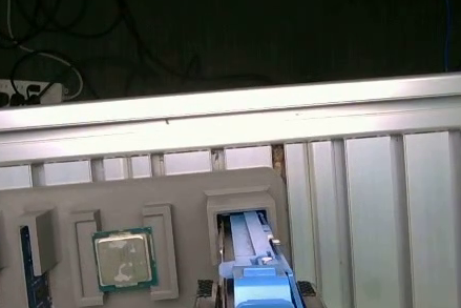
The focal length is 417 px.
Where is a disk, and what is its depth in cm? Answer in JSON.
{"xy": [259, 303], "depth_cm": 12.4}
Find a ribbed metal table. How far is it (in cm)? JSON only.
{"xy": [419, 198], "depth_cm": 27.9}
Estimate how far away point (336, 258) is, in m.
0.28
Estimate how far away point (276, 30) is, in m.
1.09
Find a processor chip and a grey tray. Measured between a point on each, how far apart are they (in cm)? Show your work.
Processor chip: at (123, 258), depth ≈ 25.6 cm
Grey tray: at (162, 198), depth ≈ 26.7 cm
Gap in the image plane ≈ 4.2 cm
Depth gap = 26.7 − 25.6 = 1.1 cm
Distance = √(gap in the image plane² + depth gap²) = √(4.2² + 1.1²) = 4.3 cm
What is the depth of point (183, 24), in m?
1.09
